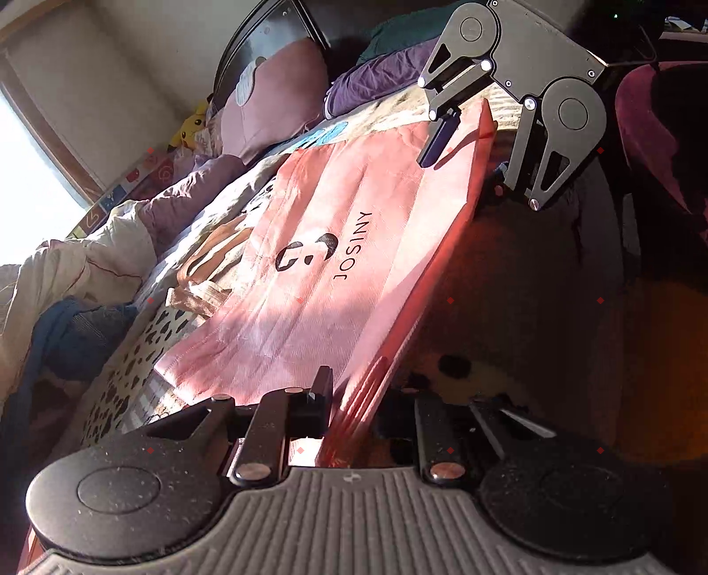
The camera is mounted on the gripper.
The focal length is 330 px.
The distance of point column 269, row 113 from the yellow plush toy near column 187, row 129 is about 103 cm.
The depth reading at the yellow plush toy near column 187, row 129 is 159 cm.
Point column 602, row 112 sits 12 cm from the camera.
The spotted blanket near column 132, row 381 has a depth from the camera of 39 cm.
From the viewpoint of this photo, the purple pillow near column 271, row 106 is 91 cm away.
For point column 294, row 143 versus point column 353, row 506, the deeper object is point column 294, row 143.
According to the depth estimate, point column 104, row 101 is 131 cm from the camera.
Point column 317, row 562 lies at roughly 4 cm from the camera.
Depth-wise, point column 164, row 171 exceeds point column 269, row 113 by 75 cm.
